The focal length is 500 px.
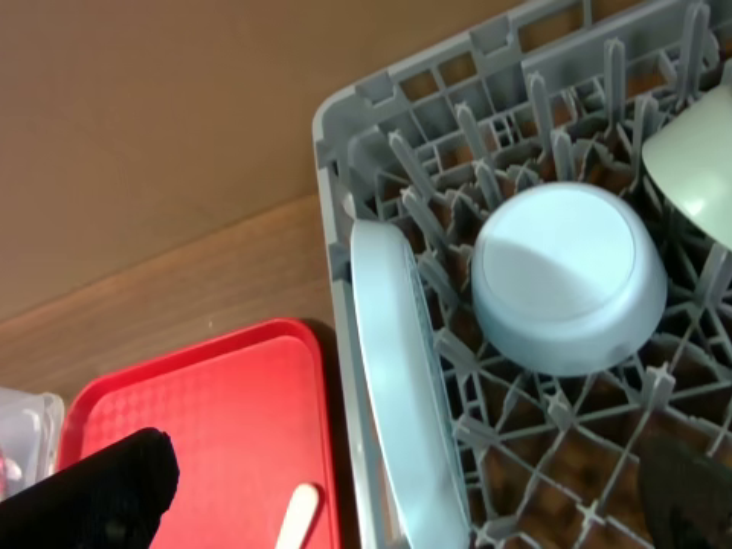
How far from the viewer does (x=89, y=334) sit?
1.896ft

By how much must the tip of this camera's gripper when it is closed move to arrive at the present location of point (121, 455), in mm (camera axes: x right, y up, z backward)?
(-46, 6, 13)

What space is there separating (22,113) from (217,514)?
0.346 meters

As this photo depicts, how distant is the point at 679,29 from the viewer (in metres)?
0.344

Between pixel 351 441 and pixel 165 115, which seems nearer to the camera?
pixel 351 441

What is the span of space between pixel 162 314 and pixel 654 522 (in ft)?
1.714

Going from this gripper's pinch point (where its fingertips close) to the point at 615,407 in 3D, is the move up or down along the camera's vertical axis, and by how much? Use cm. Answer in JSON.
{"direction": "down", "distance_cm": 4.9}

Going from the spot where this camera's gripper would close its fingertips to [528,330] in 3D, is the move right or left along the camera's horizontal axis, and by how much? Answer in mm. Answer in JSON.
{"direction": "right", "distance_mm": 81}

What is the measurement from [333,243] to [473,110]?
0.586 ft

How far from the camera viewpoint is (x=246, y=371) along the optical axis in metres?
0.454

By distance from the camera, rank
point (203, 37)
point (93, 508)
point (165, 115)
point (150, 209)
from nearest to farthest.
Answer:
point (93, 508)
point (203, 37)
point (165, 115)
point (150, 209)

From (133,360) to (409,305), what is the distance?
0.425 meters

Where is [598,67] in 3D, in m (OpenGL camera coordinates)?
(0.182, 0.162, -0.372)

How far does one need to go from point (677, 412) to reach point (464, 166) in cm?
24.0

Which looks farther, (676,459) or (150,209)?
(150,209)

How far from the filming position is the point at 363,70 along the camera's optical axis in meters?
0.386

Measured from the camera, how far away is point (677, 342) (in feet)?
0.942

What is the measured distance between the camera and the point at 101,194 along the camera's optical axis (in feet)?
1.566

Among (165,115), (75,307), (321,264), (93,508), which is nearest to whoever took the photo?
(93,508)

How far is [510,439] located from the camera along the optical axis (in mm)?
323

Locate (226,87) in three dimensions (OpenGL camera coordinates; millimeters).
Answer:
(-106, 143, -387)

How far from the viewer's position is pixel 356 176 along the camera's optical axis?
414 mm

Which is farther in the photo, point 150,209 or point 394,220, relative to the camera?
point 150,209

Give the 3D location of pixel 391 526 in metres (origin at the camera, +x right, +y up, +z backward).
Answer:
(0.014, -0.133, -0.259)

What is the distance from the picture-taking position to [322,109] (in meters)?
0.392

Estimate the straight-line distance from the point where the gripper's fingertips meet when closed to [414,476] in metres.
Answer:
0.103

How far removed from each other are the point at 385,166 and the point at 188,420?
0.957 ft
